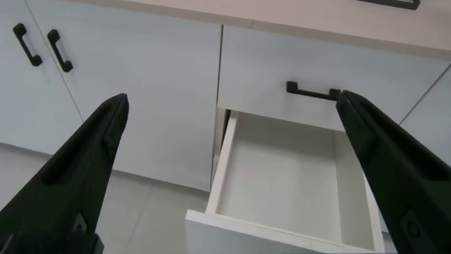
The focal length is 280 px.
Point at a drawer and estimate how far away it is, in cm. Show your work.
Pixel: (268, 59)
Opposite edges: (220, 68), (418, 99)
Size in the image = √((418 − 220)² + (99 − 68)²) = 200 px
Physical size ≈ 37.3 cm
Depth = focal length × physical size ÷ size in the image = 280 × 37.3 ÷ 200 = 52.2 cm
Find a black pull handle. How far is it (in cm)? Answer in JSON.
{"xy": [19, 30], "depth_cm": 59.0}
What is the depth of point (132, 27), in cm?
52.7
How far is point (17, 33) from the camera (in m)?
0.589
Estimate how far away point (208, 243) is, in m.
0.484
